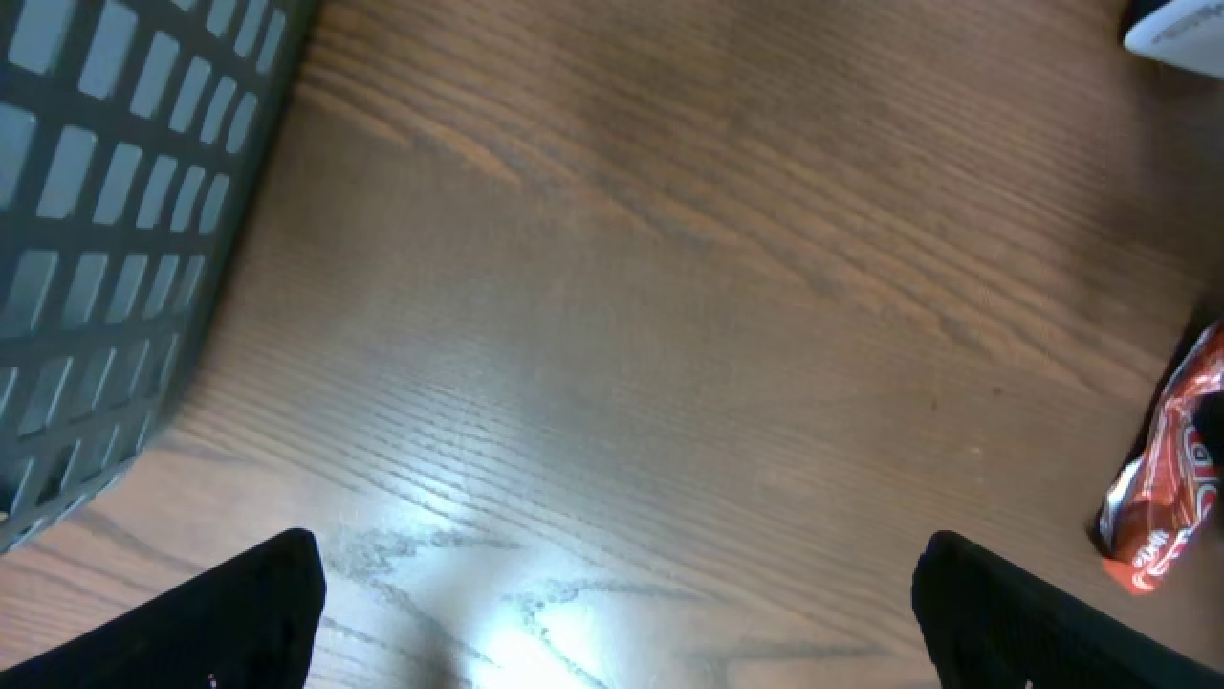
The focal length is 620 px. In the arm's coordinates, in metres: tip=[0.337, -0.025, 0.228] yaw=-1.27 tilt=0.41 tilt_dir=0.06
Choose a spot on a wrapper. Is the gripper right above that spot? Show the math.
Wrapper: at (1158, 504)
Where the gripper would land: (568, 382)
Gap right in the picture ≈ 0.341 m
Gap up in the picture ≈ -0.070 m
Picture right, in the arm's axes = (cos(yaw), sin(yaw)) = (cos(-1.27), sin(-1.27)) = (0.296, -0.955)
Picture up, in the arm's axes = (-sin(yaw), cos(yaw)) = (0.955, 0.296)
Move = gap right × picture right + gap up × picture up = 0.341 × (0.296, -0.955) + (-0.070) × (0.955, 0.296) = (0.034, -0.346) m
New position = tip + move = (0.337, -0.025) + (0.034, -0.346) = (0.371, -0.371) m
Distance to move = √(0.034² + (-0.346)²) = 0.348 m
Lined up (within 0.02 m)? 0.348 ≥ 0.02, so no
